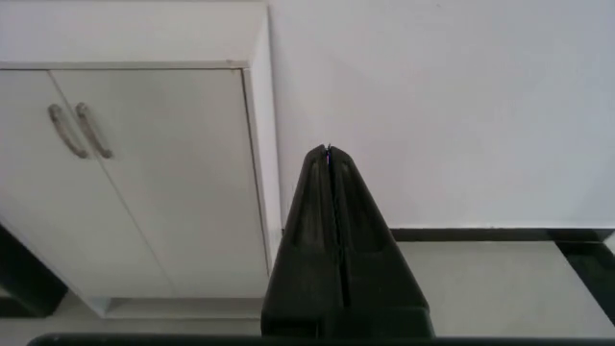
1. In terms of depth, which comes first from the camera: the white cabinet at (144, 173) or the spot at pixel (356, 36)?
The white cabinet at (144, 173), it seems.
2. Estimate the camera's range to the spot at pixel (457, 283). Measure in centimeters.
Looks like 116 cm.
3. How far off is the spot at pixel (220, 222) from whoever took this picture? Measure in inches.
The depth is 30 in.
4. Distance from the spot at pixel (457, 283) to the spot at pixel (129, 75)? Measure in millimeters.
Estimated: 1215 mm.
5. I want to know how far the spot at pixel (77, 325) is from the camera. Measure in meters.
Looks like 1.01 m.
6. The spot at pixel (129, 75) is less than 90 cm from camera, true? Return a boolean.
True
